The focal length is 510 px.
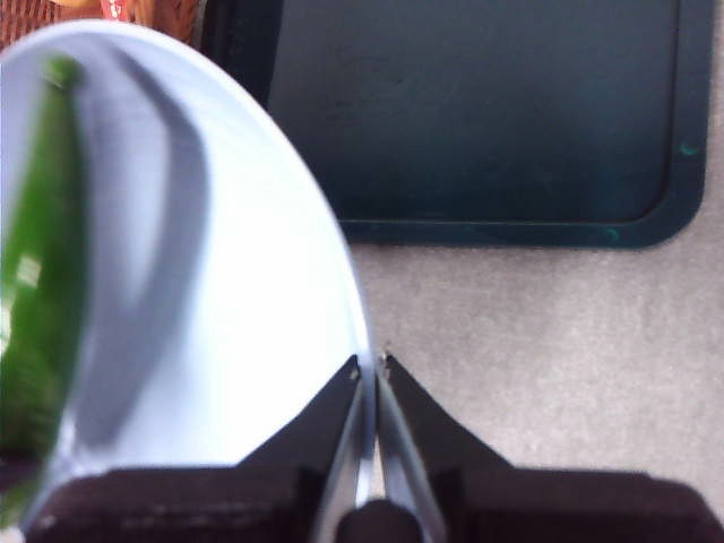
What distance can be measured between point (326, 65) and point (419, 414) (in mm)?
238

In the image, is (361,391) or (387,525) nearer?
(387,525)

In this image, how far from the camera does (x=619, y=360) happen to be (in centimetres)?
21.2

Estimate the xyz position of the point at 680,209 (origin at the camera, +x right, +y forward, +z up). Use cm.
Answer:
(12.1, 20.1, 2.4)

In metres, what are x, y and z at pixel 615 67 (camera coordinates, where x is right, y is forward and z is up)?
(0.103, 0.217, 0.086)

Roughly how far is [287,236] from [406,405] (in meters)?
0.064

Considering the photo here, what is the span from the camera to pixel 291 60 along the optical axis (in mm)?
296

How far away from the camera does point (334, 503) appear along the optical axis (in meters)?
0.085

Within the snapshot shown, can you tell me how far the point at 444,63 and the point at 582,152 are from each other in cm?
8.1

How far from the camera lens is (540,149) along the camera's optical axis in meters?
0.228

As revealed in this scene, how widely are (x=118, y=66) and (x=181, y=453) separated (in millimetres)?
120

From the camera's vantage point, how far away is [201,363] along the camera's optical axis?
16.8 centimetres

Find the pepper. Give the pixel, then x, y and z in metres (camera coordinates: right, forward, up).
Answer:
(41, 284), at (-0.108, 0.168, -0.005)

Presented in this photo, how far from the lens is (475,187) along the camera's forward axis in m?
0.240

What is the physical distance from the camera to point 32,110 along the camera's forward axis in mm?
158

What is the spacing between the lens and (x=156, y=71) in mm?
142

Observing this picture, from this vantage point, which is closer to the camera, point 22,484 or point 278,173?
point 278,173

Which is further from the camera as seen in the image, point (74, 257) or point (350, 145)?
point (350, 145)
